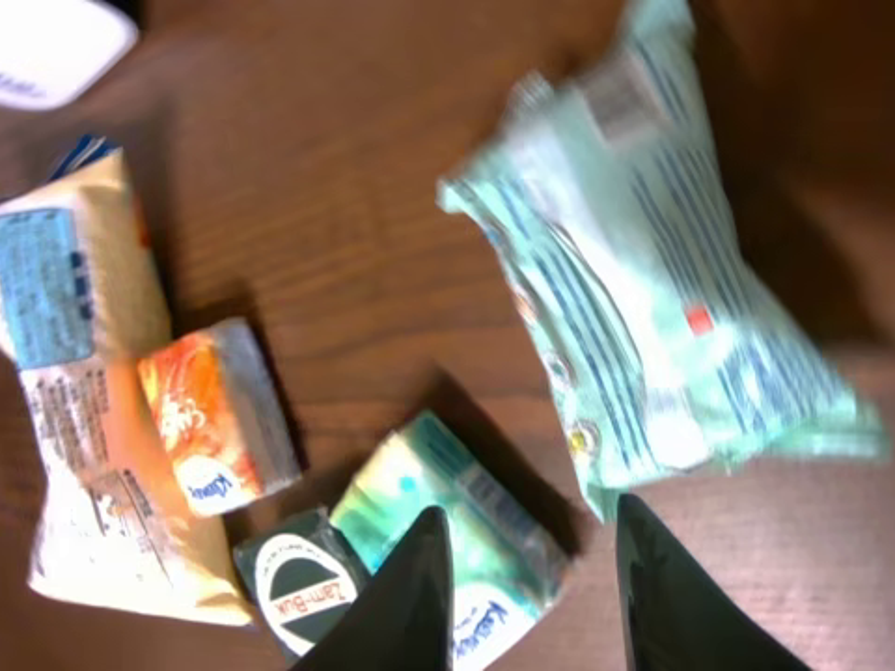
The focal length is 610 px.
Q: To set a sponge in the opposite half of the image from the orange pack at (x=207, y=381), should the robot put it in the left or right half?
A: right
Q: In a mirrored copy of this image, which would be further left, the pale green packet at (x=696, y=383) or the orange pack?
A: the pale green packet
Q: If this scene were split into depth-ordered layers for compositing, would the layer for the pale green packet at (x=696, y=383) sit below the layer for the orange pack?
A: no
